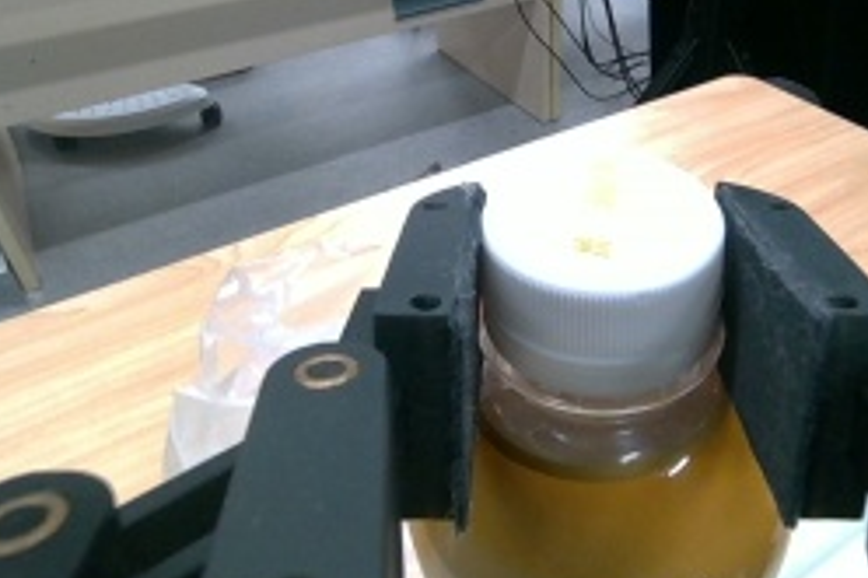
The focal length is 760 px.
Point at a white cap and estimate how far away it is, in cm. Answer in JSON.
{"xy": [603, 232], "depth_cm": 9.1}
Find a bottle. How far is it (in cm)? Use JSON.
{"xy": [624, 530], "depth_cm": 8.4}
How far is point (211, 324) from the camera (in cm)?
31.7
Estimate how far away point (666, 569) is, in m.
0.083
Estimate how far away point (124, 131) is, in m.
1.798
